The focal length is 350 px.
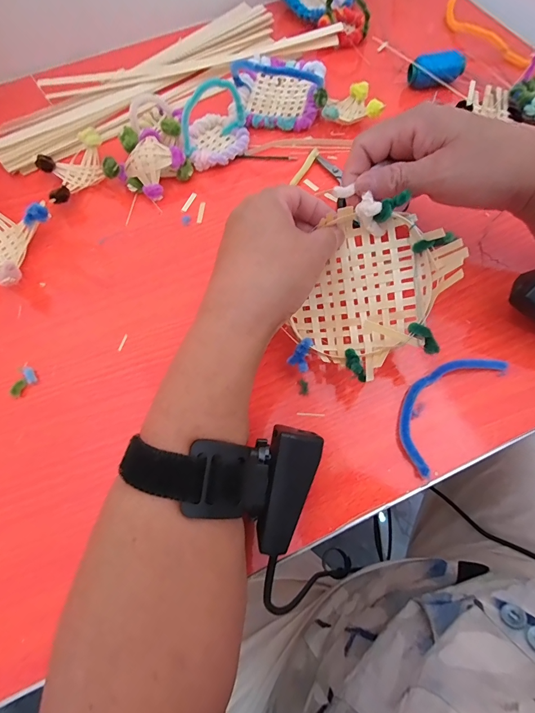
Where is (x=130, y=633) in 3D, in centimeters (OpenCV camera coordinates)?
(-5.8, 11.6, 14.5)

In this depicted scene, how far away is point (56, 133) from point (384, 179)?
34.9 centimetres

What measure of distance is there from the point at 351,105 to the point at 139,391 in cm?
36.3

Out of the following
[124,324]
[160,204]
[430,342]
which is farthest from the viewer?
[160,204]

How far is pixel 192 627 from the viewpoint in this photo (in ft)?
0.503

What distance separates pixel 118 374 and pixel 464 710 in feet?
0.891

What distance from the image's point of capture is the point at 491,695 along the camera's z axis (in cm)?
15.1

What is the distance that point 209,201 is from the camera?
1.104 feet

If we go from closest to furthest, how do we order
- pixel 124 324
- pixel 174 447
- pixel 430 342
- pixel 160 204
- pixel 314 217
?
pixel 174 447, pixel 430 342, pixel 314 217, pixel 124 324, pixel 160 204

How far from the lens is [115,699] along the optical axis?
13.7cm

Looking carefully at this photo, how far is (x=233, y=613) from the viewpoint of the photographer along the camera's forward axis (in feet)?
0.566

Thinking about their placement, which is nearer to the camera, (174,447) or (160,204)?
(174,447)

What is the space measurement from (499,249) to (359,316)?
154mm

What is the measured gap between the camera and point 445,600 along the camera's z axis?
0.253 meters

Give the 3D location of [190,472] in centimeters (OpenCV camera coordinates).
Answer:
(-3.7, 5.5, 16.5)

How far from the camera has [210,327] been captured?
0.587ft

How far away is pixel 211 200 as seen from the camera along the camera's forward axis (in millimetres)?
337

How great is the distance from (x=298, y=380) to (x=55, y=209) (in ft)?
0.959

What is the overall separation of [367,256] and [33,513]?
299 mm

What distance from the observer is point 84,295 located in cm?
30.4

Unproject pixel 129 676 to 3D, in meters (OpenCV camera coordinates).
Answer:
(-0.056, 0.130, 0.140)

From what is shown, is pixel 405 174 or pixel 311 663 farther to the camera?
pixel 311 663
